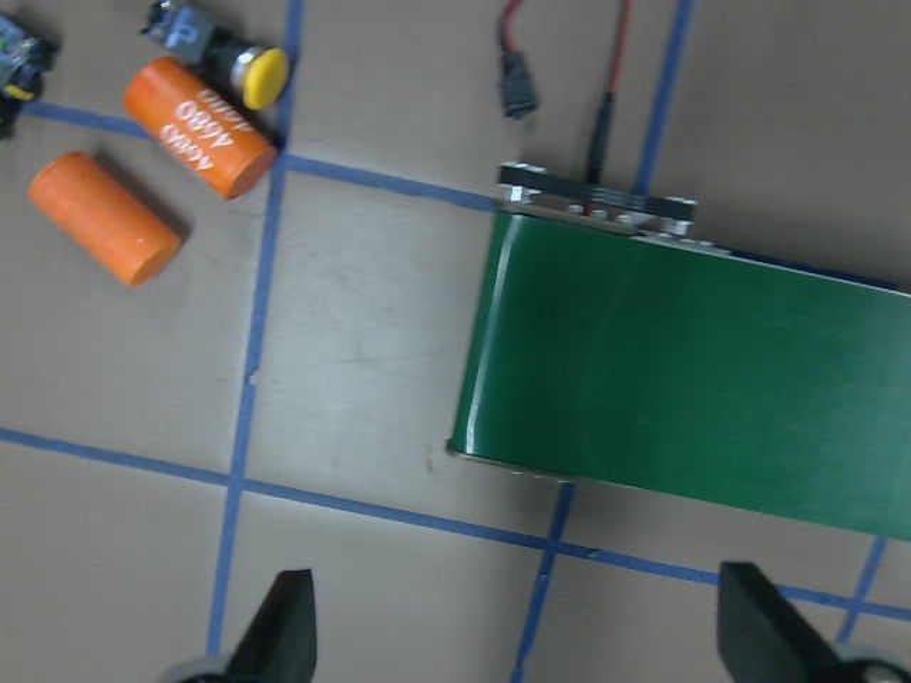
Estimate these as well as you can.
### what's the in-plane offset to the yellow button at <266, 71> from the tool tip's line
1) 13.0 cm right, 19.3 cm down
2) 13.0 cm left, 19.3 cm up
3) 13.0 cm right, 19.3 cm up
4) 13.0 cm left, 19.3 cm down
2)

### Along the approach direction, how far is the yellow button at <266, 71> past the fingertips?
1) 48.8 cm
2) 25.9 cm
2)

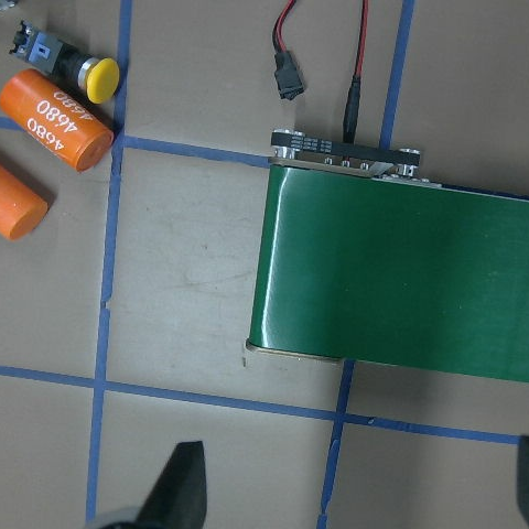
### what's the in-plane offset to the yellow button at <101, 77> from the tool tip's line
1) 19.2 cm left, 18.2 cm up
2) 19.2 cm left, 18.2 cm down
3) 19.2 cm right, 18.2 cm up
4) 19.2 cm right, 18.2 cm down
1)

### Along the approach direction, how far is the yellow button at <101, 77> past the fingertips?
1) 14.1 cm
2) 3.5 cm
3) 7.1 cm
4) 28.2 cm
4)

